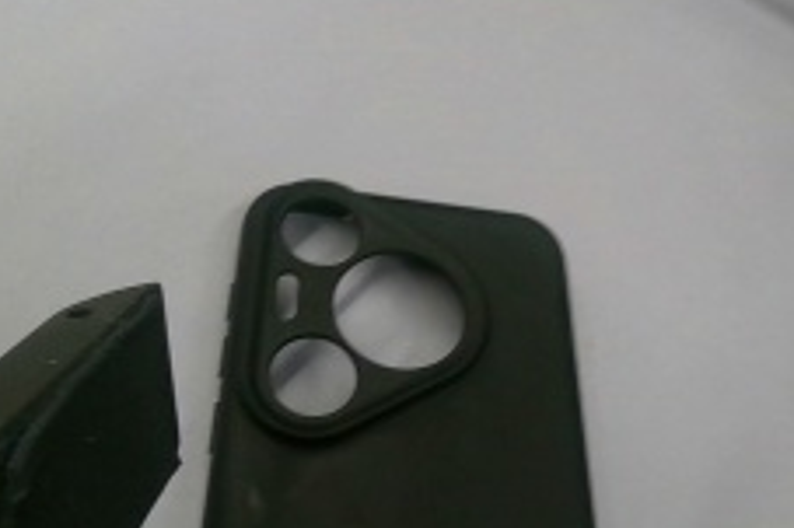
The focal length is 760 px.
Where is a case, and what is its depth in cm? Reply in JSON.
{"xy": [400, 487], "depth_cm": 14.7}
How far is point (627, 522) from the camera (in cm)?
16.6
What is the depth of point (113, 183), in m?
0.180
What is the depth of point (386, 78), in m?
0.216
